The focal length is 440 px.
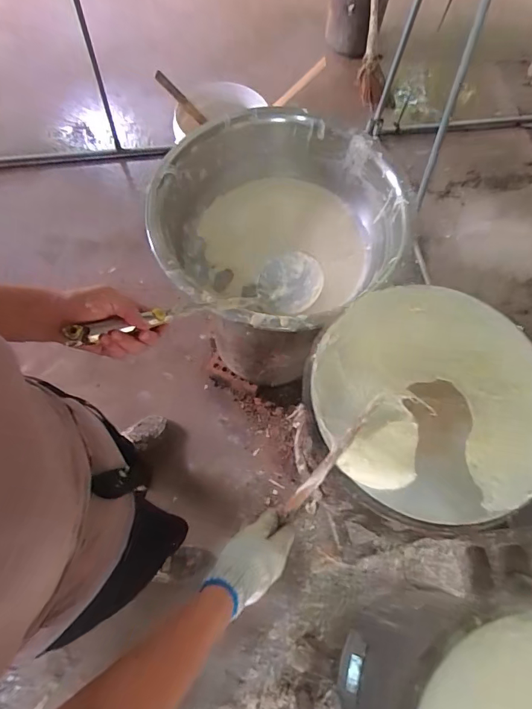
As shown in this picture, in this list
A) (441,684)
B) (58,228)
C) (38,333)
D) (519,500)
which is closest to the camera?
(38,333)

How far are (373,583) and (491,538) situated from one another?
0.38 m

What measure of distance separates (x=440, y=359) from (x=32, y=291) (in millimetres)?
595

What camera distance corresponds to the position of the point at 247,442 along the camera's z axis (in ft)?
4.86

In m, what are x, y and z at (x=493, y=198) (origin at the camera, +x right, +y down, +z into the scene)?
(1.034, -0.711, 1.980)

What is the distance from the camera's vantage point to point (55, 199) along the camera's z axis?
1.93m

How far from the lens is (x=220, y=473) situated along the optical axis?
1.44 metres

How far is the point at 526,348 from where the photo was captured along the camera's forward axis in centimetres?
71.6

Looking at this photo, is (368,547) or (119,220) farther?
(119,220)

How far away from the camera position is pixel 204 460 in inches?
57.51

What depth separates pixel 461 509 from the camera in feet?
2.08

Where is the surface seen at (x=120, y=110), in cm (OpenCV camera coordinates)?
(-69.4, -116.6, 208.5)

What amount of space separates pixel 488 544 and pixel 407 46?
7.684 ft

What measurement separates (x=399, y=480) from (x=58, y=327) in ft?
1.63

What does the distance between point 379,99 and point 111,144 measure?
4.208ft

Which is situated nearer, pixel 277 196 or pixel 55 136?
pixel 277 196

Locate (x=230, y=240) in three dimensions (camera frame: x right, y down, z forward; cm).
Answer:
(-9.2, -29.1, 111.7)

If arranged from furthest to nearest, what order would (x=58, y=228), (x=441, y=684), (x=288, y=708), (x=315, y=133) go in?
1. (x=58, y=228)
2. (x=288, y=708)
3. (x=315, y=133)
4. (x=441, y=684)

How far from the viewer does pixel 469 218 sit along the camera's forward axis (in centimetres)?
194.1

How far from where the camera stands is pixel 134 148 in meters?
2.00

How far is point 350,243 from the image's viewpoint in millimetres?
1085

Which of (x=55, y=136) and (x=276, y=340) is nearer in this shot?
(x=276, y=340)

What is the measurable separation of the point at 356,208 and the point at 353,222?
0.106 feet
